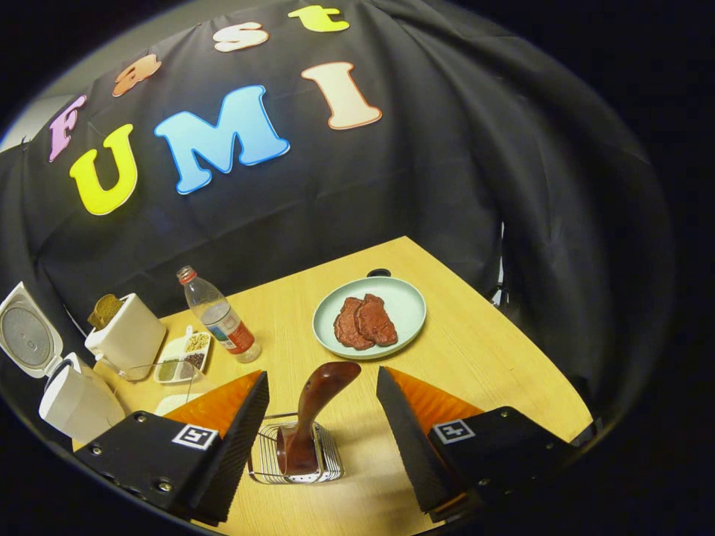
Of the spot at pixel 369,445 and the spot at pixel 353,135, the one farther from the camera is the spot at pixel 353,135.
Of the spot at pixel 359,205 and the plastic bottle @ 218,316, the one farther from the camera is the spot at pixel 359,205.
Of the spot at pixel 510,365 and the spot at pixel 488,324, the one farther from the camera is the spot at pixel 488,324.
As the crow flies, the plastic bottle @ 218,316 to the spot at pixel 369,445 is 30.6 centimetres.
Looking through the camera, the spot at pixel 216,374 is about 35.5 centimetres away.
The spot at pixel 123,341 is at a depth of 30.8 centimetres.
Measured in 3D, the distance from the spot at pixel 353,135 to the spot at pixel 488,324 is 61.9 centimetres.
